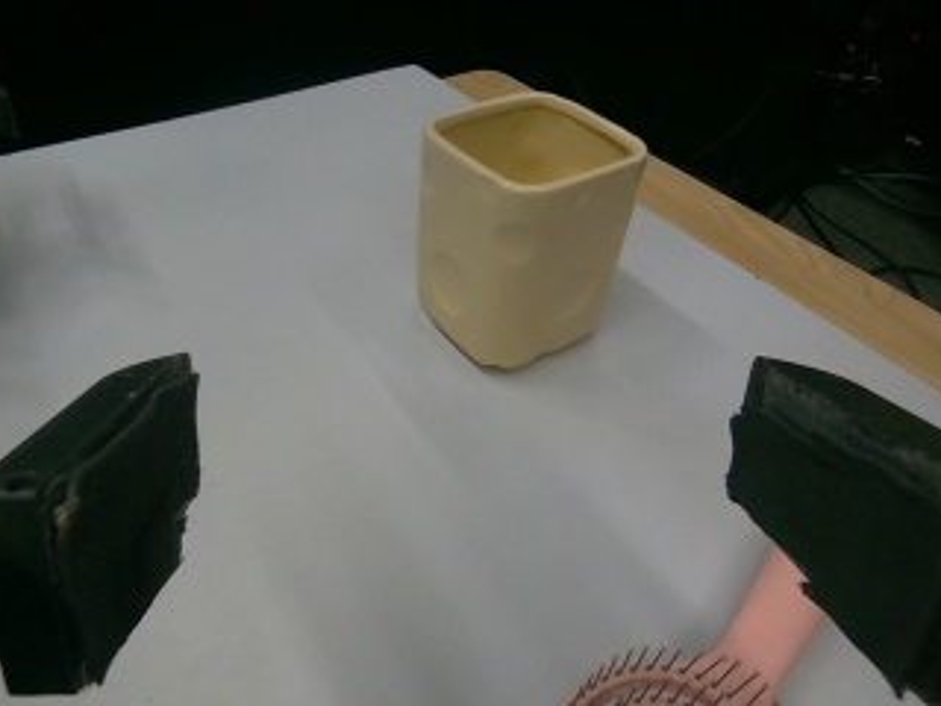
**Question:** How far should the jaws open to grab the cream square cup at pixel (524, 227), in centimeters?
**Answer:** 9.8 cm.

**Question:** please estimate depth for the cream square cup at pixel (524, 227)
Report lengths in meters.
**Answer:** 0.261 m.

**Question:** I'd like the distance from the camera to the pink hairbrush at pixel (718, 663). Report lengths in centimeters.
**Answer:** 20.3 cm.

